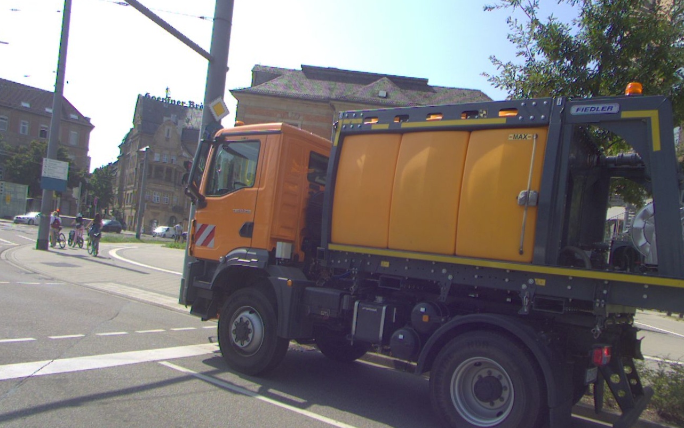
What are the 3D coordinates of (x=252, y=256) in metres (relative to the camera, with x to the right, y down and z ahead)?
(-1.11, 0.51, 6.58)

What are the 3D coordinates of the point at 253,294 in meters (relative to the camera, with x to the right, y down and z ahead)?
(-1.05, 0.93, 6.27)

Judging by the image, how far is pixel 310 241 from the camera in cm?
741

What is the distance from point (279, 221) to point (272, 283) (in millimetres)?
774

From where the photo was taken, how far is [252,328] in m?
6.21

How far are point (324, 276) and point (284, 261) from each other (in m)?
0.96

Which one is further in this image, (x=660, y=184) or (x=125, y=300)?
(x=125, y=300)

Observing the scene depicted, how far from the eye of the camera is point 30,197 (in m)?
77.6

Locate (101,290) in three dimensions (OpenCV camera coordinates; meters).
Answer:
(-5.88, 1.81, 13.06)

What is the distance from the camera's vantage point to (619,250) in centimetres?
596

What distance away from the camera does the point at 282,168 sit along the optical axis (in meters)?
6.50

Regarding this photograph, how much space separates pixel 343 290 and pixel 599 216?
3.17 meters

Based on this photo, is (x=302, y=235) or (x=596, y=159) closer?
(x=596, y=159)

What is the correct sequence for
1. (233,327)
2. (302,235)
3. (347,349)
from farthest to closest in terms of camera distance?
1. (347,349)
2. (302,235)
3. (233,327)

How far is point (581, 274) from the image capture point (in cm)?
416

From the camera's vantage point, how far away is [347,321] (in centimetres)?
603

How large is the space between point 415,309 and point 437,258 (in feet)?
3.06

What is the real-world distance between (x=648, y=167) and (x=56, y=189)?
2366 centimetres

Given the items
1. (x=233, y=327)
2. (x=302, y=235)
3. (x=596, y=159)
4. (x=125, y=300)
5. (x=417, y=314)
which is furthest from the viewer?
(x=125, y=300)

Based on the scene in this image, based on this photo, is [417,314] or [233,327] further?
[233,327]

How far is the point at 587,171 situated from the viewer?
577 centimetres

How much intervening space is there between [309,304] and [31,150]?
84781mm

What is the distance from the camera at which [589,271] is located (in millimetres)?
4153
